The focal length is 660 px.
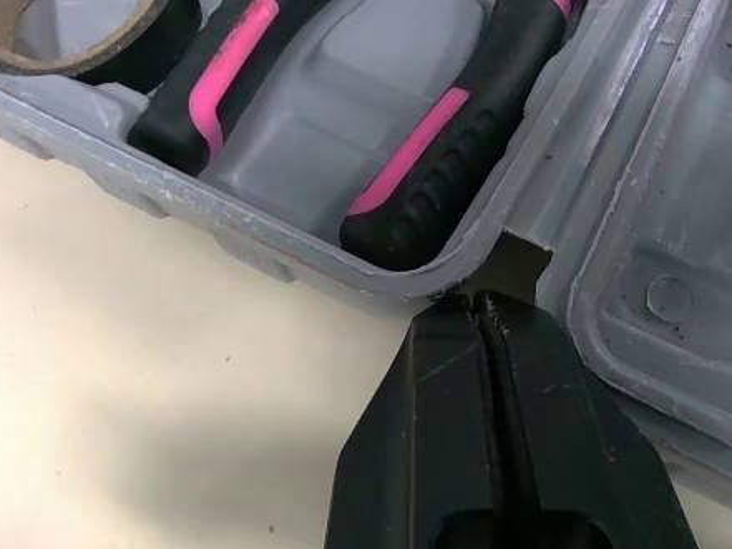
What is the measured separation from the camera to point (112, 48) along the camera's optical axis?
0.390 feet

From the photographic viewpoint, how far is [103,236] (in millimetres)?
118

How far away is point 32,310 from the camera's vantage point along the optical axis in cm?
11.5

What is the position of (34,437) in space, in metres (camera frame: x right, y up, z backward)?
(-0.053, -0.026, -0.108)

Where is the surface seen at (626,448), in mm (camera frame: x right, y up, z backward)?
(26, -17, -63)

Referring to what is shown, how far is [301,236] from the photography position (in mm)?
102

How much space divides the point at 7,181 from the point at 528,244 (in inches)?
3.72

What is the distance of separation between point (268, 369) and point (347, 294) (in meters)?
0.018

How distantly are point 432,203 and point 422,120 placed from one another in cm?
1.6

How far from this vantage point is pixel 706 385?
89 mm

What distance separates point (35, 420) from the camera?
0.109 meters

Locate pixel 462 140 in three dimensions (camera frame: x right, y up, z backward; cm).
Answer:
(1.6, 2.2, -10.4)

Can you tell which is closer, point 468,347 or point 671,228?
point 468,347

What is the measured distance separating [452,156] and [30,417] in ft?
0.262

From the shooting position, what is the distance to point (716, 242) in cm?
10.4

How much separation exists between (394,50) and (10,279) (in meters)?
0.079

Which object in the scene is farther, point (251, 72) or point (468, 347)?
point (251, 72)

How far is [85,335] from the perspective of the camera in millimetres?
113

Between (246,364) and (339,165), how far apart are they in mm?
37

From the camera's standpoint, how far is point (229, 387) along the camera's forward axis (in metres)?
0.109
